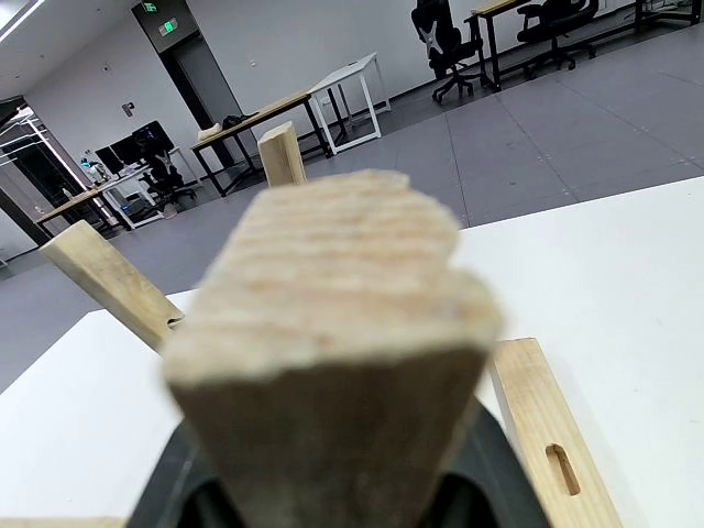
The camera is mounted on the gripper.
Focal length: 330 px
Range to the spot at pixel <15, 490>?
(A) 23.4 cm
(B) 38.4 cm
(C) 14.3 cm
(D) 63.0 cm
B
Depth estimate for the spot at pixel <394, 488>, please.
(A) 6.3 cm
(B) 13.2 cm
A
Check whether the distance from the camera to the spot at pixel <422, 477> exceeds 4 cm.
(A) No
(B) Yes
B
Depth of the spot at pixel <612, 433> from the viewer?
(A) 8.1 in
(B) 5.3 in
A
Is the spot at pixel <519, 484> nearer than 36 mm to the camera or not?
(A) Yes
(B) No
B
